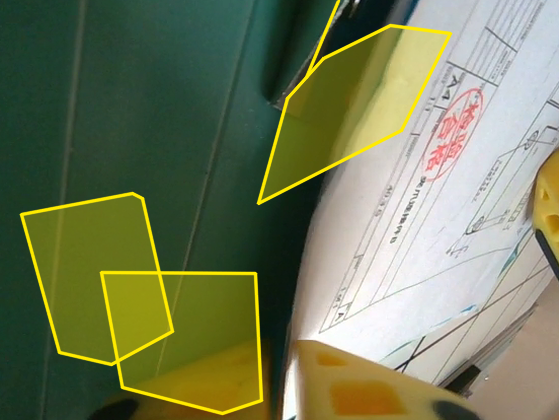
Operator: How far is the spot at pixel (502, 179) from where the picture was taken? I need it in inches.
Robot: The spot at pixel (502, 179) sits 6.0 inches from the camera.
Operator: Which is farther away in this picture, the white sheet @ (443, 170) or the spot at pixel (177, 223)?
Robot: Between the spot at pixel (177, 223) and the white sheet @ (443, 170), the one that lies farther from the camera is the white sheet @ (443, 170).
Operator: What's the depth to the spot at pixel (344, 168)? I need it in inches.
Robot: From where the picture was taken, the spot at pixel (344, 168) is about 3.0 inches away.
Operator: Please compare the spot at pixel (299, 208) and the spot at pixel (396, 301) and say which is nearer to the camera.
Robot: From the camera's viewpoint, the closer of the spot at pixel (299, 208) and the spot at pixel (396, 301) is the spot at pixel (299, 208).
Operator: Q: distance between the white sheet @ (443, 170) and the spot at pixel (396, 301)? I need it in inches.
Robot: The white sheet @ (443, 170) and the spot at pixel (396, 301) sit about 2.2 inches from each other.
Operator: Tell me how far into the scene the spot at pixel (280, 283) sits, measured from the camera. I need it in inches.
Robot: The spot at pixel (280, 283) lies at roughly 3.7 inches from the camera.
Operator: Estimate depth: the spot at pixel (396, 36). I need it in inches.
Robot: Along the camera's viewing axis, the spot at pixel (396, 36) is 2.6 inches out.
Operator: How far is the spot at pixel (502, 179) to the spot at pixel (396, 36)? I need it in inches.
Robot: Straight-line distance, the spot at pixel (502, 179) to the spot at pixel (396, 36): 4.3 inches.
